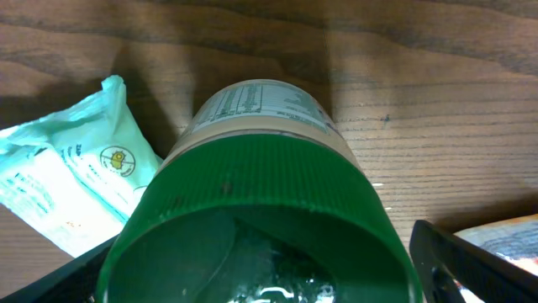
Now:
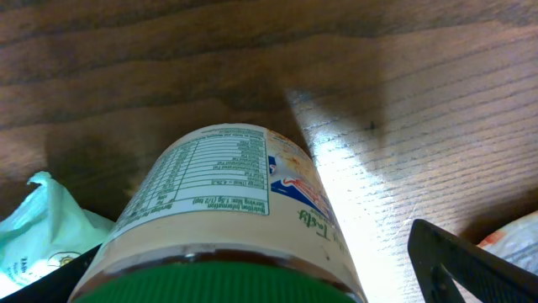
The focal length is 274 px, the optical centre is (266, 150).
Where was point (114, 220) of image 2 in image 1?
[147, 142]
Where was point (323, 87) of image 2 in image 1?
[360, 75]
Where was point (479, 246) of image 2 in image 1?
hidden
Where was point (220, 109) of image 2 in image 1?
[275, 70]
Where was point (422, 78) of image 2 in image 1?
[434, 91]
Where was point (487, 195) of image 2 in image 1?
[454, 202]
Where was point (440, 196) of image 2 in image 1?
[419, 193]
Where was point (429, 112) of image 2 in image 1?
[431, 120]
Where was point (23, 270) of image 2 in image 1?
[77, 154]
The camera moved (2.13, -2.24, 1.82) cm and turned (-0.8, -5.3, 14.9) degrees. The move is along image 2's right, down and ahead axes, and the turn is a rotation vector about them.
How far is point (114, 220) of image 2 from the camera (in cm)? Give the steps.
Match in image 1: (147, 142)
Lens distortion: small
Without the rotation = (147, 142) rotated by (0.8, 5.3, -14.9) degrees = (177, 165)
Parallax in x = 177 - 114 = 63 px
Pixels from centre = 177 - 266 = -89 px
Depth = (focal length * move right - pixels from centre * move ahead) / parallax = (274 * 2.13 - (-89) * 1.82) / 63 = (583.62 - (-161.98)) / 63 = 745.6 / 63 = 11.8 cm
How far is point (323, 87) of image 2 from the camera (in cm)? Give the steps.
Match in image 1: (360, 75)
Lens distortion: small
Without the rotation = (360, 75) rotated by (0.8, 5.3, -14.9) degrees = (365, 42)
Parallax in y = 42 - 87 = -45 px
Pixels from centre = 42 - 150 = -108 px
Depth = (focal length * move down - pixels from centre * move ahead) / parallax = (274 * (-2.24) - (-108) * 1.82) / (-45) = (-613.76 - (-196.56)) / (-45) = -417.2 / (-45) = 9.3 cm
